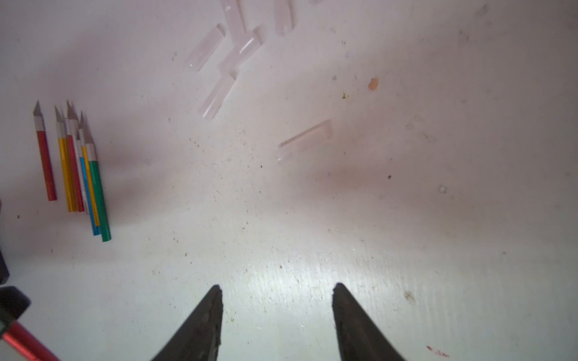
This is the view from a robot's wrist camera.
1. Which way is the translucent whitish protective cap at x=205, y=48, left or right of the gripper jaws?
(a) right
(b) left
(b) left
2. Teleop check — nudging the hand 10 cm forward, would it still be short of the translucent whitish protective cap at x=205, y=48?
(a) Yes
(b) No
(a) Yes
